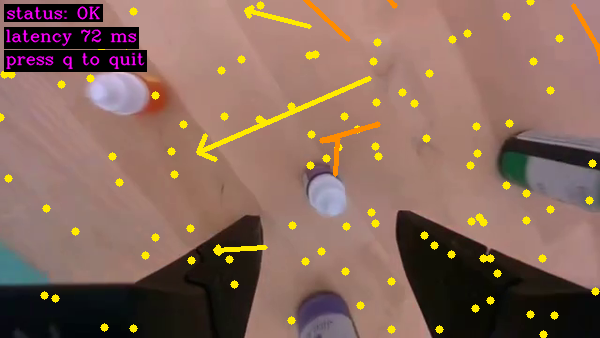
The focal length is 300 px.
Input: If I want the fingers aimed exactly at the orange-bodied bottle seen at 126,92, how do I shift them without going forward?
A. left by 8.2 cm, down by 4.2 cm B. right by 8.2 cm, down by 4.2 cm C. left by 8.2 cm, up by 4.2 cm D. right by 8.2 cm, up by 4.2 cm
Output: C
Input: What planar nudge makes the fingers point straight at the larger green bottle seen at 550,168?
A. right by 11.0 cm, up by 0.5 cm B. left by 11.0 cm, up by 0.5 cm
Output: A
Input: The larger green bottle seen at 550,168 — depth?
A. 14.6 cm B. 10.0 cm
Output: A
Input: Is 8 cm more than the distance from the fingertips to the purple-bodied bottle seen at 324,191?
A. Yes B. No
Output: A
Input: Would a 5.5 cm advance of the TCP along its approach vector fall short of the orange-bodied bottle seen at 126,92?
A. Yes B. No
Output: B
